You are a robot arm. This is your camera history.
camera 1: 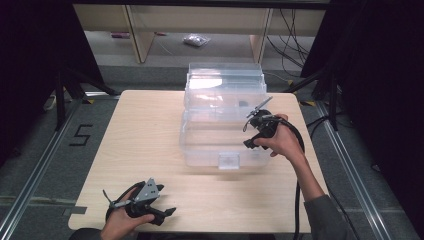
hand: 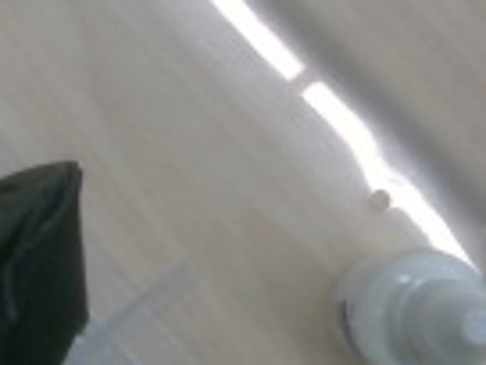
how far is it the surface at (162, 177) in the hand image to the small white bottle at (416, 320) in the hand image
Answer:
9.3 cm
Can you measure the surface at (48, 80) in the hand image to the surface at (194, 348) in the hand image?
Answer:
8.8 cm
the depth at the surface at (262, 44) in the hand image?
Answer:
23.1 cm
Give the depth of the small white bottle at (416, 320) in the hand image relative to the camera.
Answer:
16.1 cm
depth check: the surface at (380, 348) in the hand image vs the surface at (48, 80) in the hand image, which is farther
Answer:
The surface at (48, 80) in the hand image
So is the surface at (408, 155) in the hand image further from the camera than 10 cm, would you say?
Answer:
Yes
